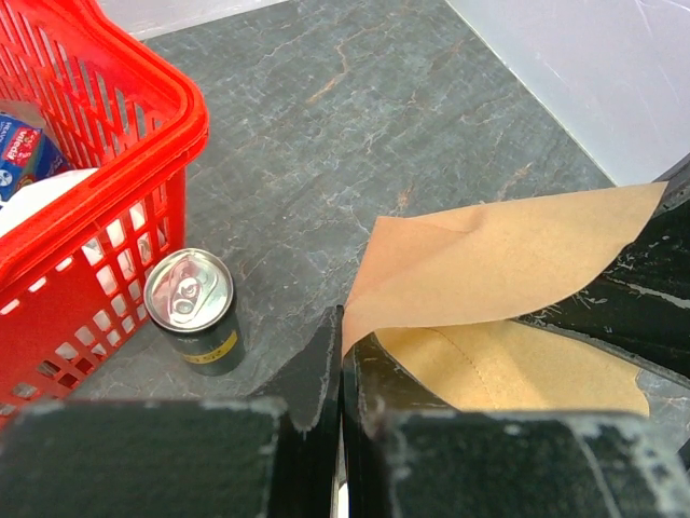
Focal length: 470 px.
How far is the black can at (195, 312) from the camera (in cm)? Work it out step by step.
Actual size ~ 4.9 cm
Opposite edges: (153, 320), (235, 306)
Size in the image = sqrt((235 - 153)**2 + (320 - 306)**2) = 83 px
Distance = focal length * actual size / size in the image = 470 * 4.9 / 83 = 27.7 cm
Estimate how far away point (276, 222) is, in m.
0.485
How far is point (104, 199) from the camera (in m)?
0.204
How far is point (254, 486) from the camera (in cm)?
3.1
